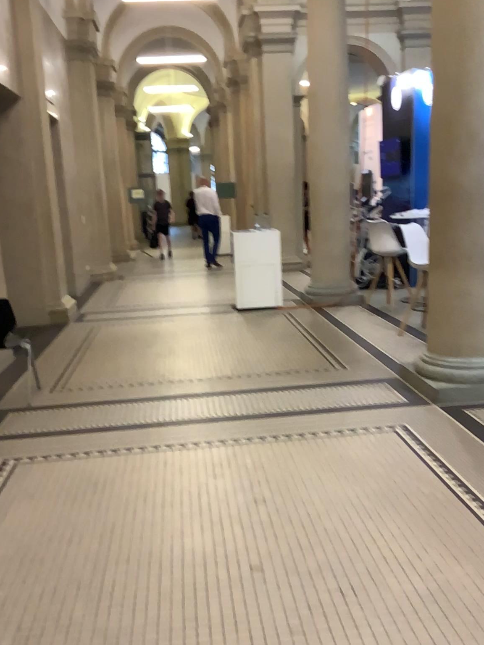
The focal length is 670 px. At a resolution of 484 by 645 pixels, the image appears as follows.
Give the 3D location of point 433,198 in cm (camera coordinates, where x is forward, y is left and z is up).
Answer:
(449, -128, 82)

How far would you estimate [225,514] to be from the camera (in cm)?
313

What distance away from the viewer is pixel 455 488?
128 inches

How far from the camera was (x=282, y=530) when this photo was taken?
2.95 metres

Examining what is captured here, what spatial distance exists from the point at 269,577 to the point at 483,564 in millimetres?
830

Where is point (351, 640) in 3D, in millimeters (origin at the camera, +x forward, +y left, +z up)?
(2196, -360, -1043)

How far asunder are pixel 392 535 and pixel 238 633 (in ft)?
2.93

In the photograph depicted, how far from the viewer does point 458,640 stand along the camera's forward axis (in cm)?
217

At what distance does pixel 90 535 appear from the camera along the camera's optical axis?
117 inches

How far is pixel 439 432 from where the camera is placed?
13.2 ft

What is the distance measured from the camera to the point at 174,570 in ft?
8.74

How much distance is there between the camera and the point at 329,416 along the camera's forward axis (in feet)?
14.5

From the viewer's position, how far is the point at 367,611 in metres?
2.34

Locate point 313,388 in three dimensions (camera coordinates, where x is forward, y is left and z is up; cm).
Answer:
(490, -52, -48)

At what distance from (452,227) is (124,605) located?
320cm
